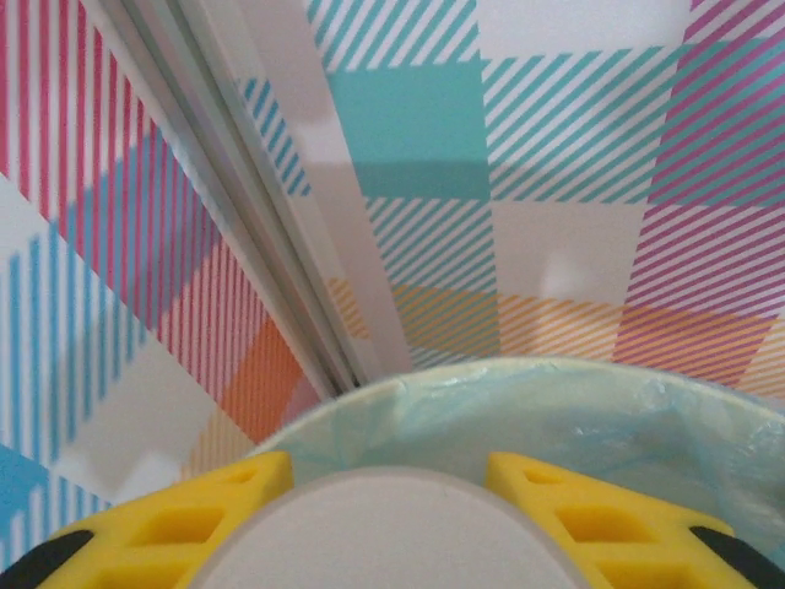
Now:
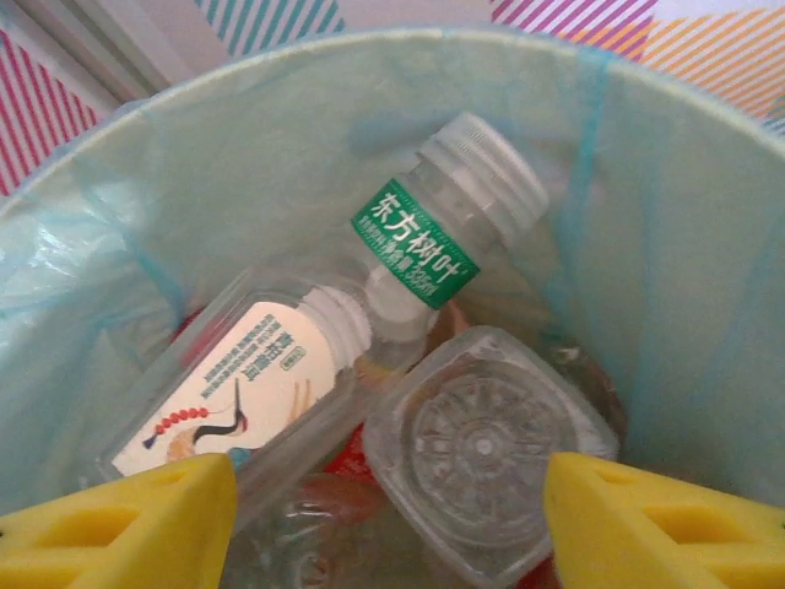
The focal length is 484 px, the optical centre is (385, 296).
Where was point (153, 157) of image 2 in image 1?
[393, 414]
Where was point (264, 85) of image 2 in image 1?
[505, 379]
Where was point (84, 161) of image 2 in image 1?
[342, 412]
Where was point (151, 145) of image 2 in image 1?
[396, 406]
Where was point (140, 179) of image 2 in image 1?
[374, 429]
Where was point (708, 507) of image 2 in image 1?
on the gripper
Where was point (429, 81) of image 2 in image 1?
[654, 409]
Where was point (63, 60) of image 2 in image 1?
[252, 256]
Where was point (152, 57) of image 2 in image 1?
[317, 259]
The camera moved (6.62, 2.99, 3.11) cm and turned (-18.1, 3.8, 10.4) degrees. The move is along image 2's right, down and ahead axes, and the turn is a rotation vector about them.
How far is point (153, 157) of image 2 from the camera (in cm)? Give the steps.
Match in image 1: (393, 414)
Lens distortion: small
Corrected for the turn = (393, 414) rotated by (18.1, -3.8, -10.4) degrees = (368, 259)
Shift in x = 368 - 153 = 215 px
Pixels from centre = 368 - 385 = -17 px
Depth = (focal length × move right - pixels from centre × move ahead) / shift = (484 × 6.62 - (-17) × 3.11) / 215 = (3204.08 - (-52.87)) / 215 = 3256.95 / 215 = 15.1 cm
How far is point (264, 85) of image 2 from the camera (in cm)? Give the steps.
Match in image 1: (505, 379)
Lens distortion: small
Corrected for the turn = (505, 379) rotated by (18.1, -3.8, -10.4) degrees = (471, 206)
Shift in x = 471 - 264 = 207 px
Pixels from centre = 471 - 385 = 86 px
Depth = (focal length × move right - pixels from centre × move ahead) / shift = (484 × 6.62 - 86 × 3.11) / 207 = (3204.08 - 267.46) / 207 = 2936.62 / 207 = 14.2 cm
